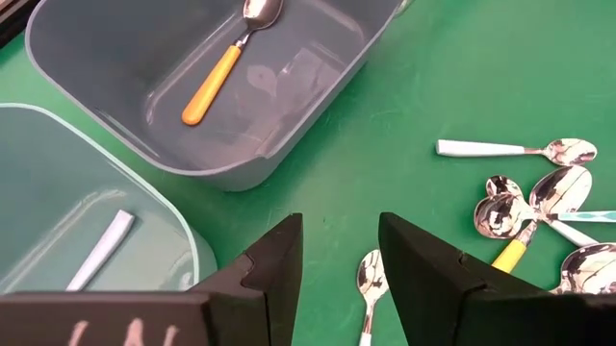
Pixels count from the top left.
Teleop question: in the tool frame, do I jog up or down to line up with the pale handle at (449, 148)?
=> Down
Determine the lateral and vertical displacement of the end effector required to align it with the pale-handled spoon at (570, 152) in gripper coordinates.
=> 9.7 inches to the right, 1.0 inches down
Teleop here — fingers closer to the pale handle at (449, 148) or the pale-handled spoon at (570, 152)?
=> The pale handle
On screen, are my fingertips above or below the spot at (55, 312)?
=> Above
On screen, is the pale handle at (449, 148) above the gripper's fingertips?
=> Yes
